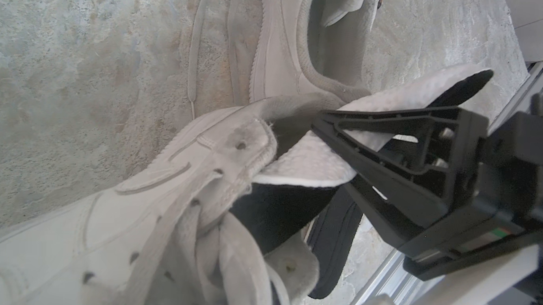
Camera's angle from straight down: 29°
